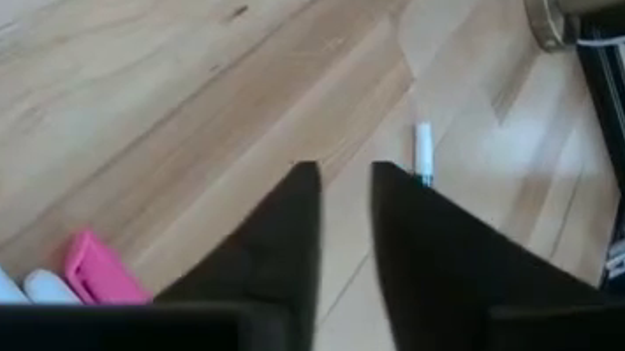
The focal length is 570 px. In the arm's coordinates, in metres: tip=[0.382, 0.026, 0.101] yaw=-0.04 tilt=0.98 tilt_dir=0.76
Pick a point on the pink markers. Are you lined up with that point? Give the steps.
Pink markers: pixel (110, 276)
Going straight down, the gripper lands at: (82, 218)
Error right in the picture ≈ 0.008 m
Error up in the picture ≈ -0.018 m
Picture right, in the arm's axes = (cos(yaw), sin(yaw)) = (cos(-0.04), sin(-0.04)) = (0.999, -0.040)
Picture up, in the arm's axes = (-sin(yaw), cos(yaw)) = (0.040, 0.999)
Move = error right * picture right + error up * picture up = 0.008 * (0.999, -0.040) + (-0.018) * (0.040, 0.999) = (0.007, -0.018) m
Goal = tip + move = (0.382, 0.026) + (0.007, -0.018) = (0.389, 0.008) m
Distance to move = sqrt(0.007^2 + (-0.018)^2) = 0.019 m
Lined up (within 0.02 m)? 0.019 < 0.02, so yes
